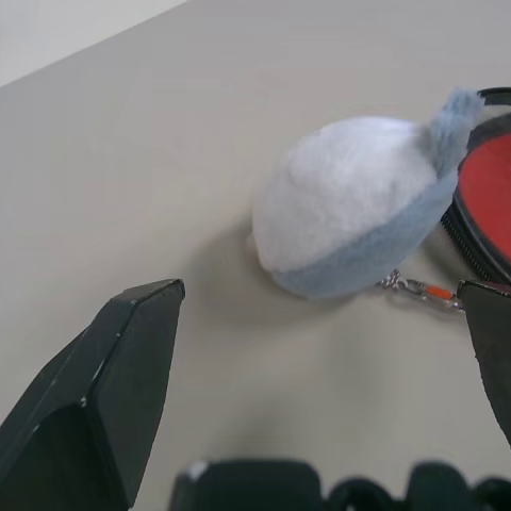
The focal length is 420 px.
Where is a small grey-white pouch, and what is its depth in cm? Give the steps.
Pixel: (358, 208)
Endpoints: (272, 277), (467, 90)
Apparent size = sqrt((467 - 272)^2 + (277 - 90)^2) = 270 px
Actual size ≈ 9.1 cm
Distance from the camera = focal length * actual size / apparent size = 420 * 9.1 / 270 = 14.2 cm
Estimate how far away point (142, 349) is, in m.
0.074
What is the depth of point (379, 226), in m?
0.139
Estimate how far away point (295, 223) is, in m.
0.149
